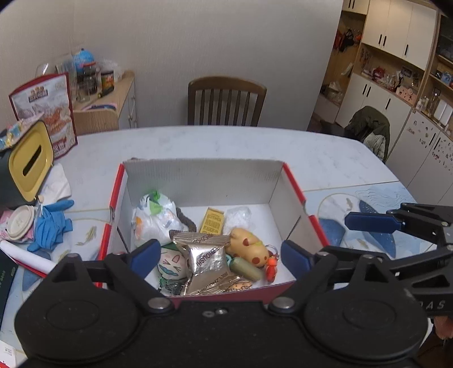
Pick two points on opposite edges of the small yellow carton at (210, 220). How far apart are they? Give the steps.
Actual size: about 3.2 cm
Opposite edges: (203, 219), (222, 224)
Size in the image = sqrt((222 - 203)^2 + (224 - 219)^2) = 20 px
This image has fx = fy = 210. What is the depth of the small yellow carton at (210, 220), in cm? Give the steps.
Distance from the camera = focal length * actual size / size in the image = 210 * 3.2 / 20 = 33.6 cm
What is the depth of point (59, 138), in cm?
41.2
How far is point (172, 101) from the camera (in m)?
1.124
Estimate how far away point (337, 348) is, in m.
0.035
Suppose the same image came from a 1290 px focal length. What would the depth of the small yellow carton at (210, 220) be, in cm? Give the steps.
Distance from the camera = focal length * actual size / size in the image = 1290 * 3.2 / 20 = 206.4 cm
